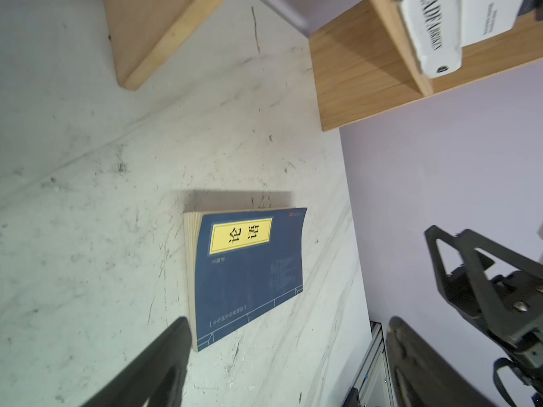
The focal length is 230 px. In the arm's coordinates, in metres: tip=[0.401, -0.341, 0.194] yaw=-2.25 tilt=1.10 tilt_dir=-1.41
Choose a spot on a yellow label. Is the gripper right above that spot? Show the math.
Yellow label: at (235, 235)
Where the gripper would land: (129, 299)
Gap right in the picture ≈ 0.088 m
Gap up in the picture ≈ 0.057 m
Picture right, in the arm's axes = (cos(yaw), sin(yaw)) = (cos(-2.25), sin(-2.25)) = (-0.628, -0.778)
Picture up, in the arm's axes = (-sin(yaw), cos(yaw)) = (0.778, -0.628)
Move = gap right × picture right + gap up × picture up = 0.088 × (-0.628, -0.778) + 0.057 × (0.778, -0.628) = (-0.011, -0.104) m
New position = tip + move = (0.401, -0.341) + (-0.011, -0.104) = (0.390, -0.445) m
Distance to move = √((-0.011)² + (-0.104)²) = 0.105 m
Lined up (within 0.02 m)? 0.105 ≥ 0.02, so no
